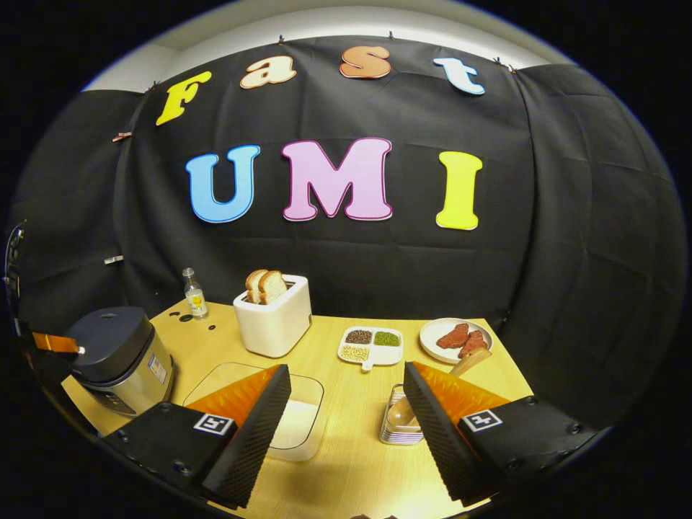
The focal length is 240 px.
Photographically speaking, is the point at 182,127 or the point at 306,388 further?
the point at 182,127

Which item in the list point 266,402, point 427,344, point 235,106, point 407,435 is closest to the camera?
point 266,402

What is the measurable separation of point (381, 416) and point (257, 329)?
33.3cm

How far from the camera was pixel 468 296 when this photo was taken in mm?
785

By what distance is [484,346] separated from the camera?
1.461ft

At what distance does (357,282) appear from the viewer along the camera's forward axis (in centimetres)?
78.4

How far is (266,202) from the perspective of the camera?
2.382 ft

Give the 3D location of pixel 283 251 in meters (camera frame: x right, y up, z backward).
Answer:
(-0.212, 0.033, -0.767)

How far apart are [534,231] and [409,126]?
676 millimetres

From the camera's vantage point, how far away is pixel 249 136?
26.09 inches

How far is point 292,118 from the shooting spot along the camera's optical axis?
647 millimetres

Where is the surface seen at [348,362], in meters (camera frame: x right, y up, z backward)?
(0.006, -0.268, -0.481)

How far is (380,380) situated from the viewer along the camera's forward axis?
16.31 inches

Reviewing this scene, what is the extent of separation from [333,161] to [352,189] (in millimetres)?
123

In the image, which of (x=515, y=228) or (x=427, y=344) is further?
(x=515, y=228)

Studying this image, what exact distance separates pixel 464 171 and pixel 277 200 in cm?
65.7

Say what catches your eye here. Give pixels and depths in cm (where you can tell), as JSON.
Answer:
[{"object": "spoon", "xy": [470, 360], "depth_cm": 24.7}, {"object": "plate", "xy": [432, 336], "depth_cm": 55.4}, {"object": "rice box", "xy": [297, 426], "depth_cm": 27.6}, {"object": "cooker", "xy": [116, 357]}, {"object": "holder", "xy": [400, 422], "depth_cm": 23.8}]

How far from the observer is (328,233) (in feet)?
2.453
